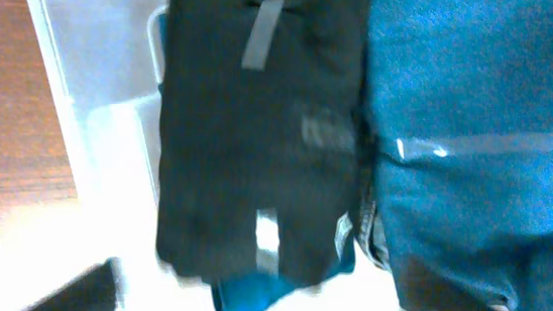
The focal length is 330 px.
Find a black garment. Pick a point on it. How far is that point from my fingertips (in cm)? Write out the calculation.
Where the fingertips would meet: at (260, 273), depth ≈ 9.5 cm
Black garment: at (258, 152), depth ≈ 18.5 cm
Ahead = object depth - fingertip depth = 18.5 - 9.5 = 9.0 cm
Right of the fingertips ≈ -0.2 cm
Down from the fingertips ≈ -3.6 cm
Total distance = √(ahead² + right² + down²) = √(9.0² + (-0.2)² + (-3.6)²) = 9.7 cm
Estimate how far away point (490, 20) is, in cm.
17.9
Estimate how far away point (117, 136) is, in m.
0.206
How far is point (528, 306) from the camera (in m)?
0.200
